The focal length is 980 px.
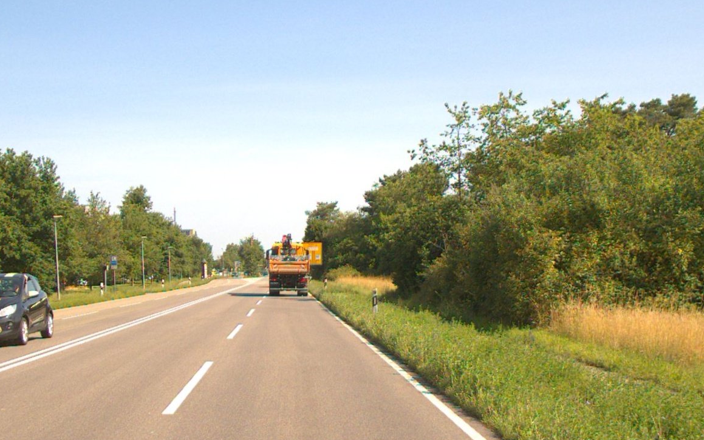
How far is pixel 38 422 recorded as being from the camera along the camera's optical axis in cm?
966

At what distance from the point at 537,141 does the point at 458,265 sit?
48.1 feet

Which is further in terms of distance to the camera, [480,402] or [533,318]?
[533,318]

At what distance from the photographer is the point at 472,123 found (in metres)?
54.2

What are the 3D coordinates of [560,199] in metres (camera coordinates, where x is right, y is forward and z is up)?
(5.86, 28.00, 0.55)

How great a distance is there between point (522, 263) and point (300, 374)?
13.0 meters

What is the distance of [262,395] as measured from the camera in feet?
39.5

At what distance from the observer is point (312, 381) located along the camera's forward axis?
1368cm

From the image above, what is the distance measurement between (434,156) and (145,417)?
44.1 meters

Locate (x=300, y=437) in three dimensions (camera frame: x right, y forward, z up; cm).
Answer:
(-49, 910, -194)

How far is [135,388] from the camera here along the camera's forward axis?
12.6 meters

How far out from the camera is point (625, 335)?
19.0m

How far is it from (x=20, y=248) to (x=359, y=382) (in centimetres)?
6056

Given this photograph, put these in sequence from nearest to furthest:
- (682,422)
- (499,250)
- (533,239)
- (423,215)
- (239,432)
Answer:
(682,422) → (239,432) → (533,239) → (499,250) → (423,215)

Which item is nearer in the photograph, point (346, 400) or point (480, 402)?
point (480, 402)

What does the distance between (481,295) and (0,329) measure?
683 inches

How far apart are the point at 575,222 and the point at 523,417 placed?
62.1ft

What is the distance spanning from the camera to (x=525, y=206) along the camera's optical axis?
28599 mm

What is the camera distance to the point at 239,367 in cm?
1569

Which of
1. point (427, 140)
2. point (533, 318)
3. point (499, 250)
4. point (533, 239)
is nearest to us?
point (533, 318)

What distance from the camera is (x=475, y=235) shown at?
109 feet

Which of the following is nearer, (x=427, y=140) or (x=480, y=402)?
(x=480, y=402)

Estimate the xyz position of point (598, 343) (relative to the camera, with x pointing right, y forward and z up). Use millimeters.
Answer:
(4892, 19643, -2333)
